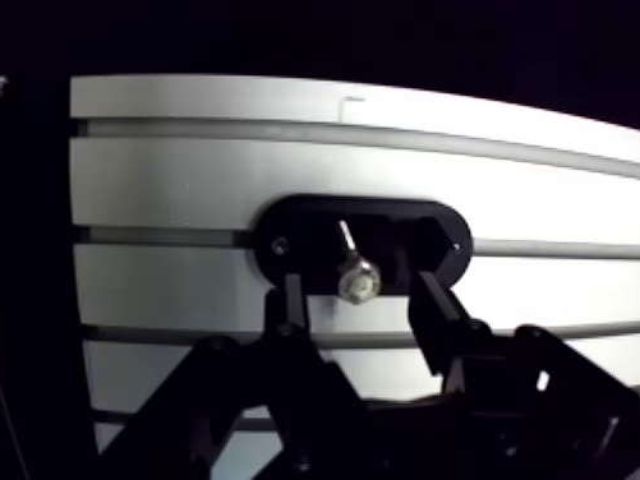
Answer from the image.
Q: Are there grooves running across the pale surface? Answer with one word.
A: Yes
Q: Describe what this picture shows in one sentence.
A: A black gripper reaches toward a black oval piece with a shiny metal part on it, set against a pale surface with horizontal grooves.
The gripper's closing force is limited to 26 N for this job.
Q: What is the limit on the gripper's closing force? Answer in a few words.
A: 26 N
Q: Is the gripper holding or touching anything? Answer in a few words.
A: It doesn't appear to be holding anything.
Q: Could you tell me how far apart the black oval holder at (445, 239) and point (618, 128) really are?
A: A straight line from the black oval holder at (445, 239) to point (618, 128) would be 13.3 centimeters long.
